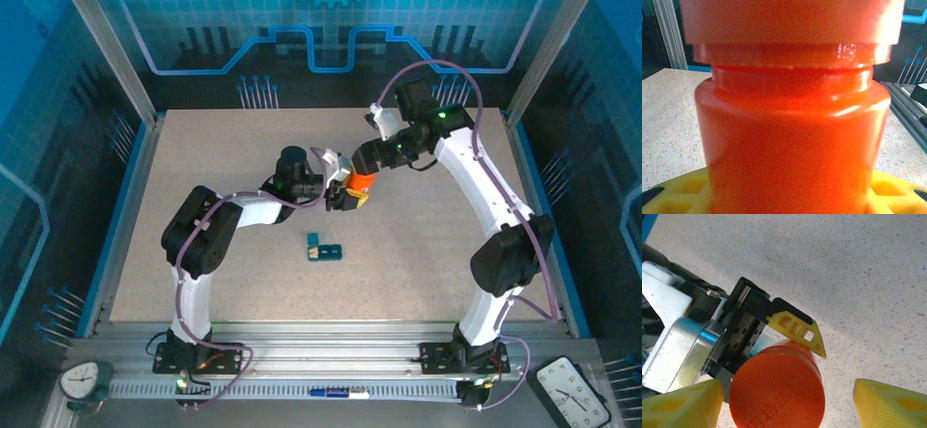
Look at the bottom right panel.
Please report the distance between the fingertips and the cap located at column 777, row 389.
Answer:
0.3 inches
